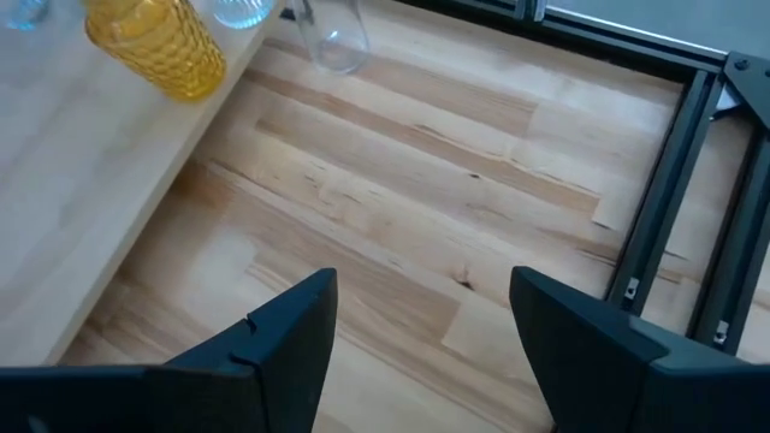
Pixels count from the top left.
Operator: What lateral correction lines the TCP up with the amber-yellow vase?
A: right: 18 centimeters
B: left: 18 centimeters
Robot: B
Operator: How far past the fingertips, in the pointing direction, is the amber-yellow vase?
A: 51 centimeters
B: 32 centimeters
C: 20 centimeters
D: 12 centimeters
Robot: C
